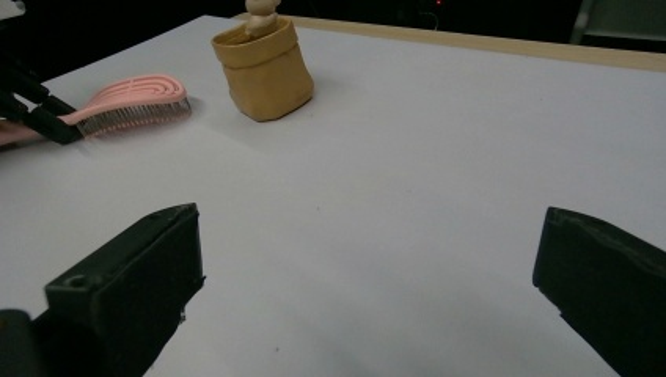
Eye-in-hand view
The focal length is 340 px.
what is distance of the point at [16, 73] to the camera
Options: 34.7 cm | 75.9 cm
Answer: 34.7 cm
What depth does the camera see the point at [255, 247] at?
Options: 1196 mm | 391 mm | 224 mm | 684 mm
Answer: 224 mm
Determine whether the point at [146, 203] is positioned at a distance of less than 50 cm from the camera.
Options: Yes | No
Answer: Yes
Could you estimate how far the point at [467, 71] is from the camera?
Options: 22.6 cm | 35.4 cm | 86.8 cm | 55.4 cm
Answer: 35.4 cm
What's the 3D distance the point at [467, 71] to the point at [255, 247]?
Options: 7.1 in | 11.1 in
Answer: 11.1 in
